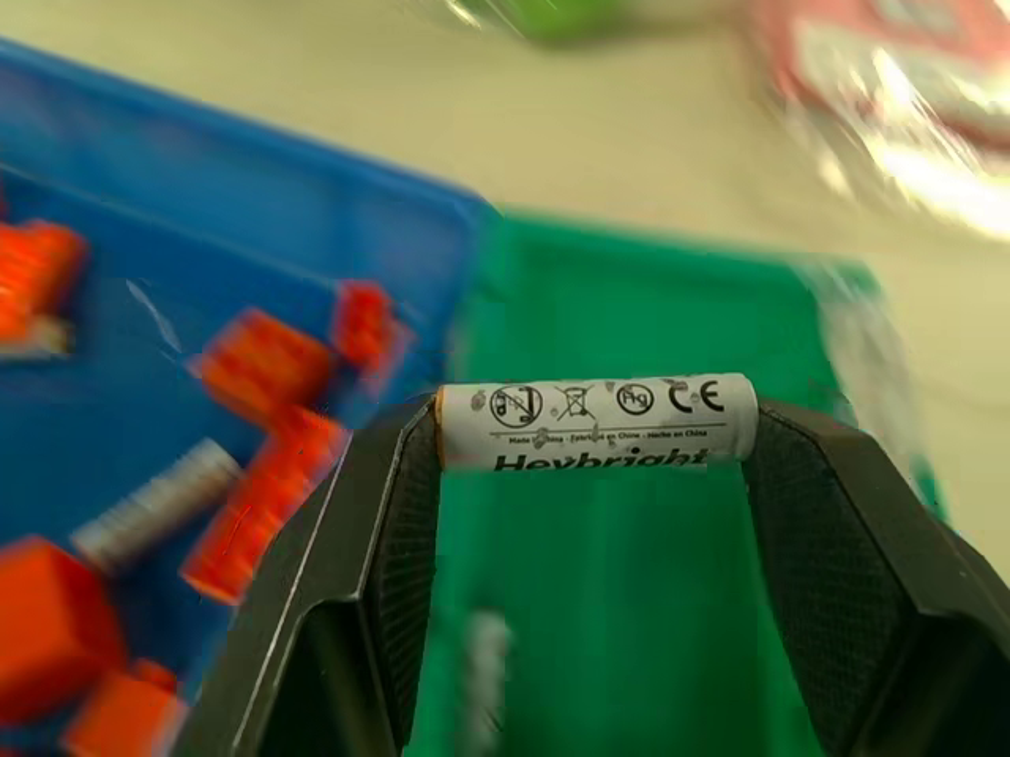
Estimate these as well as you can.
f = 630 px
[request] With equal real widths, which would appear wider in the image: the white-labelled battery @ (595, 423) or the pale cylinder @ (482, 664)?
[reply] the white-labelled battery
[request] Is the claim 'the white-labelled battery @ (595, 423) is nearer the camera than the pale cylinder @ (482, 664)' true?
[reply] yes
